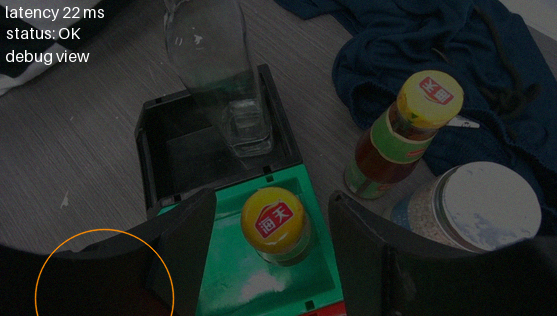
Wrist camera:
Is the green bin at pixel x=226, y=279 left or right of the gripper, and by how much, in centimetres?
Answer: left by 5.0 cm
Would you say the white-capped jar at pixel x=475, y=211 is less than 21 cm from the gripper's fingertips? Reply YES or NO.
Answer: YES
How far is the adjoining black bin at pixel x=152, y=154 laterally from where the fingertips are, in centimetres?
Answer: left by 13.9 cm
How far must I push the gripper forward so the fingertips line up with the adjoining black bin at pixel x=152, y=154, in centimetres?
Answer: 13.6 cm
